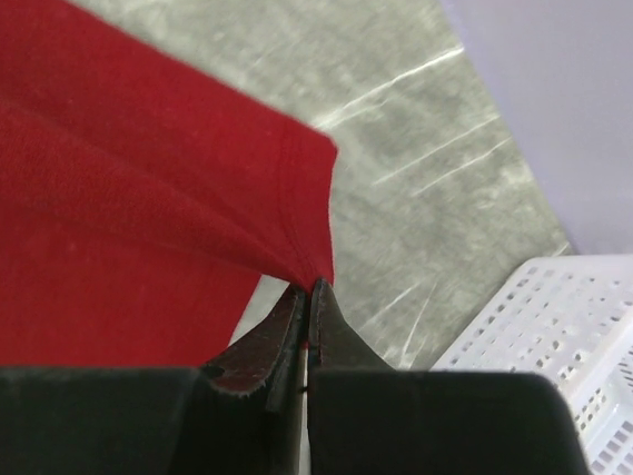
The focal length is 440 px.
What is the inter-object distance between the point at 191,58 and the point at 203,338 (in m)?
0.12

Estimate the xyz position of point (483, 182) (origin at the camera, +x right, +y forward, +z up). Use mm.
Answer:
(101, 260, 33)

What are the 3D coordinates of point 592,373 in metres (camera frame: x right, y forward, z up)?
(0.110, 0.170, -0.054)

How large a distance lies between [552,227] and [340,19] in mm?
197

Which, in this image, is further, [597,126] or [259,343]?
[597,126]

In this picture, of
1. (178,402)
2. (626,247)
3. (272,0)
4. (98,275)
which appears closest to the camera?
(178,402)

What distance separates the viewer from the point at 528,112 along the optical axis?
244 mm

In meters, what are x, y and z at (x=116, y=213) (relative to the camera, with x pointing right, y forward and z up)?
(-0.076, 0.167, 0.009)

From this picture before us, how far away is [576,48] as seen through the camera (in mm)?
194

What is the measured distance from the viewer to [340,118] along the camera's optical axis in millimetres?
217

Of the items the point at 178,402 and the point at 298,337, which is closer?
the point at 178,402

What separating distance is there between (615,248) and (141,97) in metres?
0.29

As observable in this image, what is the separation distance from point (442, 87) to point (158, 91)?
147 millimetres

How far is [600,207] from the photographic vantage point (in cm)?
26.0

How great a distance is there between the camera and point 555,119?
0.23m

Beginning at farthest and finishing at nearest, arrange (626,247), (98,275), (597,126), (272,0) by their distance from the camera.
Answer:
(626,247) > (597,126) > (272,0) > (98,275)

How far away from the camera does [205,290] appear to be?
18.9 centimetres

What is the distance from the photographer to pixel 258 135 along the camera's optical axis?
0.648 feet

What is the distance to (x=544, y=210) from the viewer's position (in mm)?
286

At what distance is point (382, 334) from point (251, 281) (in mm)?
95

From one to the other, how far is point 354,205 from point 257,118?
6.8cm

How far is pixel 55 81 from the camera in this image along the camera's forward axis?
0.16 metres

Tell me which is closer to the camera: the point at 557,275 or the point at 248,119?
the point at 248,119
